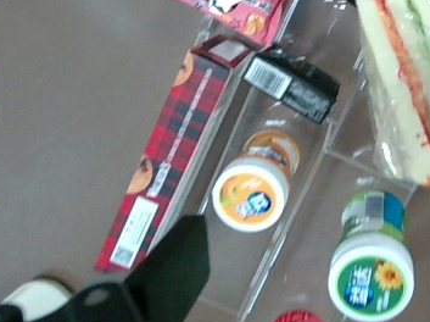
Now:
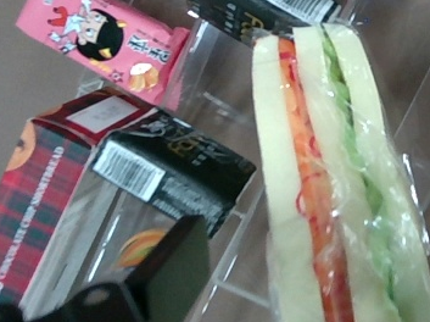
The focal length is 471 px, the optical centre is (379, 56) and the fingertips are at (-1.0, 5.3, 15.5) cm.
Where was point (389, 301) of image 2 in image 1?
out of view
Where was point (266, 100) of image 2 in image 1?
[369, 22]
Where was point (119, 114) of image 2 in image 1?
[236, 51]
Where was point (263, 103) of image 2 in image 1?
[368, 23]
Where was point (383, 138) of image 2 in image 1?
out of view
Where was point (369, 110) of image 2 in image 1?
out of view
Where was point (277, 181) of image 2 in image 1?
[385, 65]
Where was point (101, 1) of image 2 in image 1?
out of view
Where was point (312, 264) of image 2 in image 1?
[412, 102]
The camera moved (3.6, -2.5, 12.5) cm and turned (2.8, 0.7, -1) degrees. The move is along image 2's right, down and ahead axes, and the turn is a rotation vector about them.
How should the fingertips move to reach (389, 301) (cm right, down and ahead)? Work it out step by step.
In image 1: out of view, so can't triangulate
Depth by eye: about 14.3 cm
Right of the camera = (x - centre x) * depth / focal length = (389 - 379) * 14.3 / 471 = 0.3 cm
Down from the camera = (y - centre y) * depth / focal length = (301 - 56) * 14.3 / 471 = 7.4 cm
From the fingertips = (right, down, depth) - fingertips = (0.3, 7.4, 14.3) - (-1.0, 5.3, 15.5) = (1.3, 2.1, -1.2) cm
Is that point where the fingertips would close? no
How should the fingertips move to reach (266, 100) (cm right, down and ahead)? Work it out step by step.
In image 1: (369, 22)
Lens distortion: small
Corrected for the turn = (369, 22) rotated by (-2.8, -0.7, 1) degrees = (364, 45)
Shift in x = 364 - 266 = 98 px
Pixels from centre = 364 - 379 = -15 px
Depth = (focal length * move right - pixels from centre * move ahead) / shift = (471 * 3.6 - (-15) * 12.5) / 98 = (1695.6 - (-187.5)) / 98 = 1883.1 / 98 = 19.2 cm
Right of the camera = (x - centre x) * depth / focal length = (266 - 379) * 19.2 / 471 = -4.6 cm
Down from the camera = (y - centre y) * depth / focal length = (100 - 56) * 19.2 / 471 = 1.8 cm
From the fingertips = (right, down, depth) - fingertips = (-4.6, 1.8, 19.2) - (-1.0, 5.3, 15.5) = (-3.6, -3.5, 3.7) cm
Is that point where the fingertips would close? no
